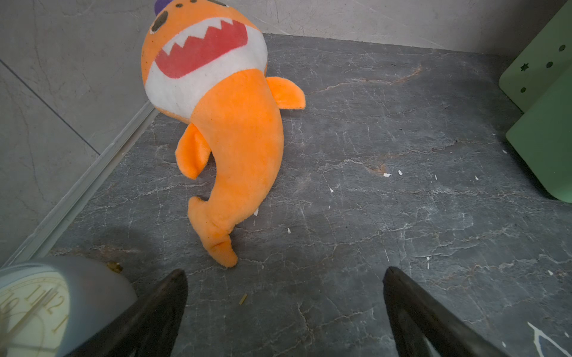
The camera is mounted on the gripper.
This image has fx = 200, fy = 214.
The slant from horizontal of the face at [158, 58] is 45°.
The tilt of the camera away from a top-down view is 34°.
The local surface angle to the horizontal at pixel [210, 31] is 23°.
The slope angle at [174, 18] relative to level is 23°.
